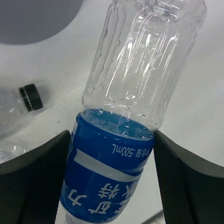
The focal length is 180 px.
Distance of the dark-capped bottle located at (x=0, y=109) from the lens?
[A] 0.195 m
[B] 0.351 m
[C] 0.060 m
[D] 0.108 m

A

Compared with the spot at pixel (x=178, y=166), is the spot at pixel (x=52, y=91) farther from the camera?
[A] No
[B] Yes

B

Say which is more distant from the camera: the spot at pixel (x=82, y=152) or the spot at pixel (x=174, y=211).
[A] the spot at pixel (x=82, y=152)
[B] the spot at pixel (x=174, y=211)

A

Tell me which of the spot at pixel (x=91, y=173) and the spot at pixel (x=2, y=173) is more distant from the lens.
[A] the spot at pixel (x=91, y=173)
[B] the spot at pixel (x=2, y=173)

A

